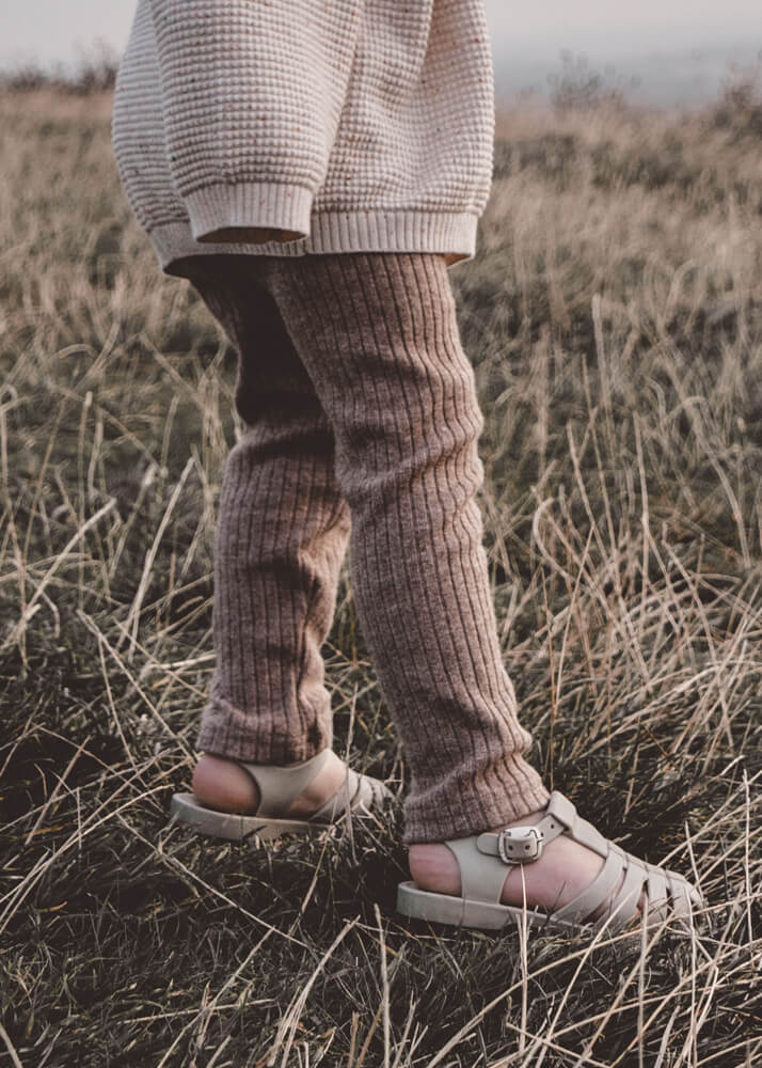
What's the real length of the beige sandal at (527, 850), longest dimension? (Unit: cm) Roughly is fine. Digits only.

16

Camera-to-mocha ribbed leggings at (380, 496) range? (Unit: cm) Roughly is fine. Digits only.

83

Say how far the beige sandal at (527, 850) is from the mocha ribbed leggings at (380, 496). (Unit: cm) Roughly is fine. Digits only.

21

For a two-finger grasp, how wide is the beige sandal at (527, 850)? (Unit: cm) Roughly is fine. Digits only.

8

